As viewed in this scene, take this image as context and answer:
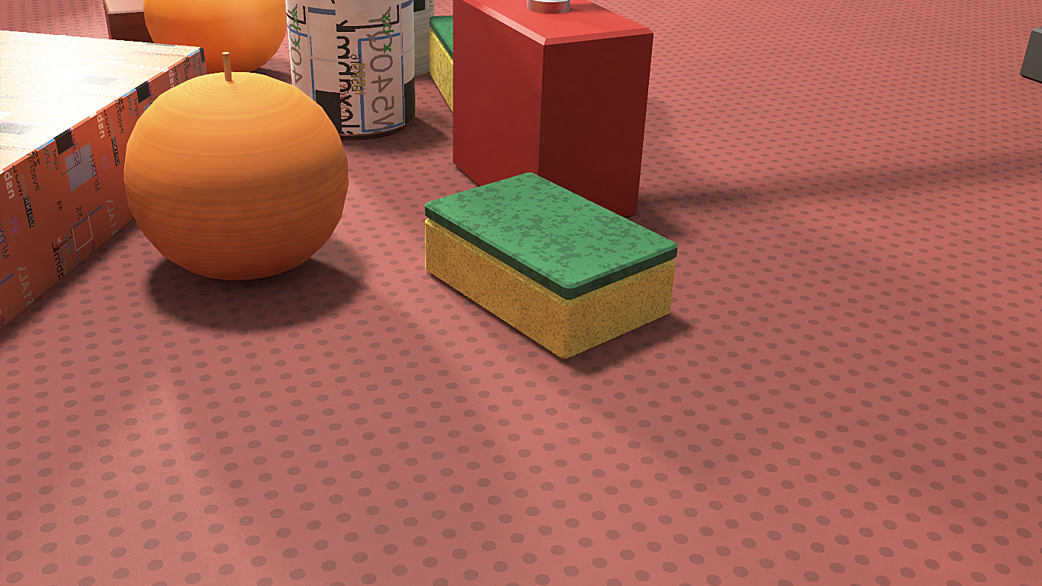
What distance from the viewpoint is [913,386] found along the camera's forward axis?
359mm

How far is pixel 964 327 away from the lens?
0.396 m

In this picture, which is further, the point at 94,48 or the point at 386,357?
the point at 94,48

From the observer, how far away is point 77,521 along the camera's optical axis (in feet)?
0.940

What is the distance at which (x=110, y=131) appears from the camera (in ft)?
1.406

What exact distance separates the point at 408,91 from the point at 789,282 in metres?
0.237

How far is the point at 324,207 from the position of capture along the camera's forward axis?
0.387 metres

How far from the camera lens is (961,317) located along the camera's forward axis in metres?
0.403

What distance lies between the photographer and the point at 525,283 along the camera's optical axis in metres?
0.368

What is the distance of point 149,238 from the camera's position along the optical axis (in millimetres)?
386

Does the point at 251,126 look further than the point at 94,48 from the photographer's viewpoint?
No

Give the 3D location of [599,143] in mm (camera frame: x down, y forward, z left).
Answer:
(-64, 445, -34)

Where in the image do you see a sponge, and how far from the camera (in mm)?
(550, 262), 365 mm

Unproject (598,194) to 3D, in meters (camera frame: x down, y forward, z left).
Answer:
(-0.044, 0.457, -0.034)

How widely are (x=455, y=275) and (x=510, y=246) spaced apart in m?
0.037

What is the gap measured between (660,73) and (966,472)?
0.406 m

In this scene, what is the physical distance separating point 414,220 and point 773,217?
0.545 feet

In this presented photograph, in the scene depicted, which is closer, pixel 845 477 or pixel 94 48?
pixel 845 477
